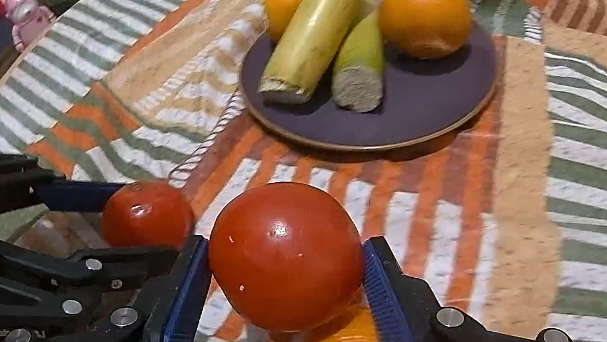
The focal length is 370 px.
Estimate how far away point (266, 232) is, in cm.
10.2
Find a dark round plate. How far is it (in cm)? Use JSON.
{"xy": [429, 95], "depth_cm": 23.7}
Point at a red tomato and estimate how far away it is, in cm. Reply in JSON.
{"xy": [286, 250], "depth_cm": 10.0}
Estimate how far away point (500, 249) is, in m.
0.146
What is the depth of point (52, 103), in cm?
33.7
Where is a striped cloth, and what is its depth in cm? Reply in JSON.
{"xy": [556, 212], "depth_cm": 16.5}
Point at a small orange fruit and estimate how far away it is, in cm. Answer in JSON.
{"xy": [425, 14], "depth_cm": 21.9}
